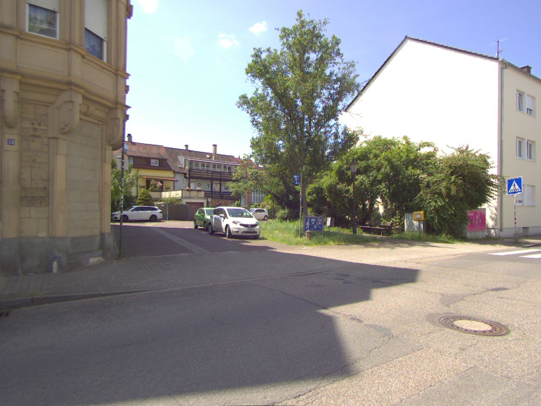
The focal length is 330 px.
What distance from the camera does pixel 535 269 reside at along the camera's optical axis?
27.8 feet

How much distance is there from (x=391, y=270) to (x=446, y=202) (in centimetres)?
1077

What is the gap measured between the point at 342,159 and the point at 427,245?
9.79 m

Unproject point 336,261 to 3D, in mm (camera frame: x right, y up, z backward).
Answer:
(1931, -1662, -9854)

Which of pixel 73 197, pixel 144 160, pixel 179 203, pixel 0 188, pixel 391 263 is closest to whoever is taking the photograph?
pixel 0 188

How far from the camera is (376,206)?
84.6 ft

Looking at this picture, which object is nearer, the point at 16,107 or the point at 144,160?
the point at 16,107

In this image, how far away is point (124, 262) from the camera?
8552mm

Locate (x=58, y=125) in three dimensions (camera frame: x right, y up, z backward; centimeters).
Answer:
(-478, 169, -742)

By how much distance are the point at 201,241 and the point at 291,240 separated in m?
3.85

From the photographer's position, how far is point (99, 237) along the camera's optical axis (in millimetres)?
8781

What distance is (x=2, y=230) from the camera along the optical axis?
6.96 meters

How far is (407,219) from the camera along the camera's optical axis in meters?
19.3

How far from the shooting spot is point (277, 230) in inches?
718

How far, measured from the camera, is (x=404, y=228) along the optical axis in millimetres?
18858

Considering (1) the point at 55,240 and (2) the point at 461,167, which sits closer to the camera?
(1) the point at 55,240

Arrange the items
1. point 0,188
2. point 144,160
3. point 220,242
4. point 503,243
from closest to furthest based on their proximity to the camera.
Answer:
point 0,188 < point 220,242 < point 503,243 < point 144,160

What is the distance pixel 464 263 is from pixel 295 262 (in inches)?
186

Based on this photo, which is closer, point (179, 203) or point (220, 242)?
point (220, 242)

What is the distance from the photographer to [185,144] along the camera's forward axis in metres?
50.5

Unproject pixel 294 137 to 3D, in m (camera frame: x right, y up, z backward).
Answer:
(1.12, 2.98, -15.92)

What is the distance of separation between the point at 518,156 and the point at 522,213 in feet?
11.5

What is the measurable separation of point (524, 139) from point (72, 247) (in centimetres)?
2580
